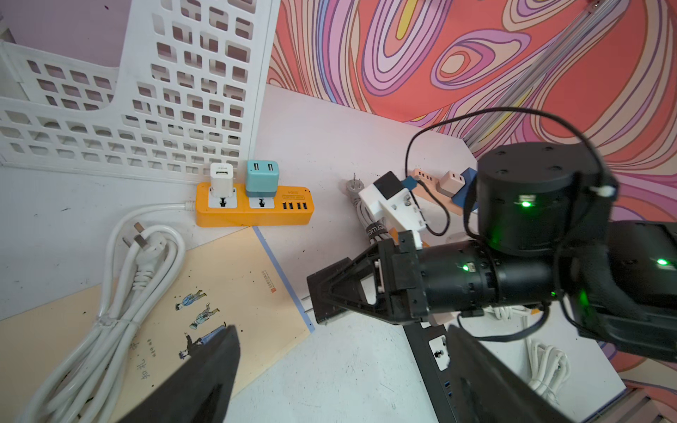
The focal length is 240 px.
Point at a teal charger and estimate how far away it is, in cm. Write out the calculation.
Location: (261, 177)
Edges: (262, 197), (263, 160)
Size in pixels = sqrt((263 - 262)**2 + (197 - 160)**2) = 37 px
True size ~ 5.0 cm
Depth = focal length * true size / size in pixels = 240 * 5.0 / 37 = 32.4 cm
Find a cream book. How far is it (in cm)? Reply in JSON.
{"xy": [235, 270], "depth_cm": 30.0}
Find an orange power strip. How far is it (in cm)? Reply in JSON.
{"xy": [252, 214], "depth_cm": 32.5}
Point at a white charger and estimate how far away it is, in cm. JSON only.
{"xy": [221, 179], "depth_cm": 29.4}
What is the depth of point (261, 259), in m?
0.322
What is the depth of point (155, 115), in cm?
25.5
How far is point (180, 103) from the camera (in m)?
0.251
